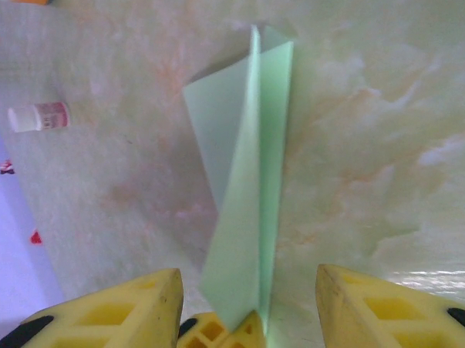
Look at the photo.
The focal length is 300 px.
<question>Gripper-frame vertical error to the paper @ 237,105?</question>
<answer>3.1 cm up</answer>
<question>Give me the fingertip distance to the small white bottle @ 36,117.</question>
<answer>About 31.9 cm</answer>
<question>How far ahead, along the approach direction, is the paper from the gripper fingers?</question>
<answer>About 9.8 cm</answer>
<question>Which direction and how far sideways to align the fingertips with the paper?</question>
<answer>0.5 cm to the left</answer>
